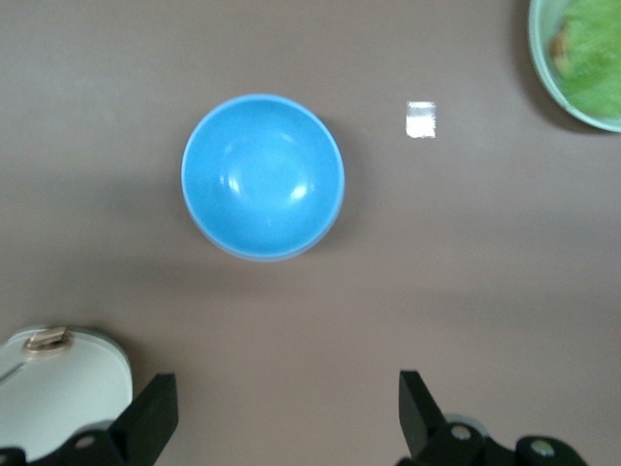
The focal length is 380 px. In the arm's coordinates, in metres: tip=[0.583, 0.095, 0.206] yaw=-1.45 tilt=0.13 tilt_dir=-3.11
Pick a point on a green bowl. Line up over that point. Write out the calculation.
Green bowl: pixel (541, 28)
Spot straight below the gripper: (305, 252)
Error right in the image ≈ 0.205 m
Error up in the image ≈ 0.198 m
Image right, in the arm's axes = (cos(yaw), sin(yaw)) = (cos(-1.45), sin(-1.45)) = (0.121, -0.993)
Image up, in the arm's axes = (-sin(yaw), cos(yaw)) = (0.993, 0.121)
Move = error right · image right + error up · image up = 0.205 · (0.121, -0.993) + 0.198 · (0.993, 0.121) = (0.221, -0.180) m
New position = tip + move = (0.583, 0.095) + (0.221, -0.180) = (0.804, -0.085) m
Distance to move = √(0.221² + (-0.180)²) = 0.285 m
Lined up before the move (within 0.02 m)? 0.285 ≥ 0.02, so no
